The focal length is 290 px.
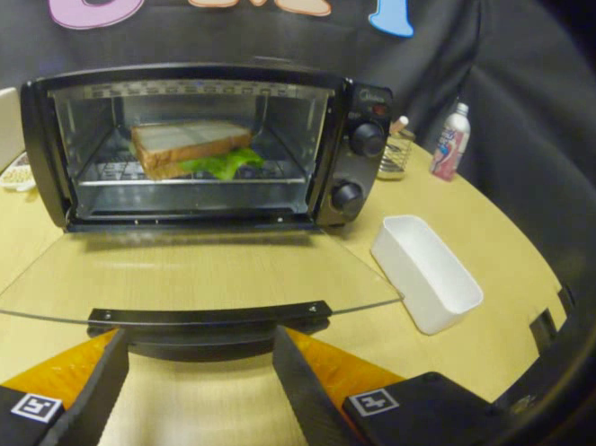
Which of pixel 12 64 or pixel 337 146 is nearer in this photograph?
pixel 337 146

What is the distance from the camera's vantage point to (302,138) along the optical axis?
317 millimetres

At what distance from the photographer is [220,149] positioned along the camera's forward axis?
28.6cm

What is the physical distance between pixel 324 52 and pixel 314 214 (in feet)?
1.999

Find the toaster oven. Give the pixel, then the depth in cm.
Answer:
(207,144), 27.3 cm

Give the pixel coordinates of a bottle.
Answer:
(450, 142)

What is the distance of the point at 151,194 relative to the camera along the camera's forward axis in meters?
0.292

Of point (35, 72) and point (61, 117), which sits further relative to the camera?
point (35, 72)

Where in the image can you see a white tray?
(425,271)

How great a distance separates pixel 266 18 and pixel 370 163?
56.9 cm

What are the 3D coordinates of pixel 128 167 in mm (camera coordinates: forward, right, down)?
(300, -197, -78)

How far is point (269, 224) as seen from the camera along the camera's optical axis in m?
0.315

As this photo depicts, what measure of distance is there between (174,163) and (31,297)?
8.17 inches

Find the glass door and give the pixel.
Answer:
(199, 278)

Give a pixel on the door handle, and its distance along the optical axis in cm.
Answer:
[202, 323], 15.3 cm

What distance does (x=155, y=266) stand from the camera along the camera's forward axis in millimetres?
256

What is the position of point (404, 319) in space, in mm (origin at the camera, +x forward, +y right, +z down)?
(282, 119, 111)

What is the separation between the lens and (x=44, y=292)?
189 mm

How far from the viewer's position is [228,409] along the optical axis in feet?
0.555

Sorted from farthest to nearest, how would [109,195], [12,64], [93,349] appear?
[12,64] > [109,195] > [93,349]

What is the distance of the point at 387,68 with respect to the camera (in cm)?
75.0

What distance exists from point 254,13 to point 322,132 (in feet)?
1.806
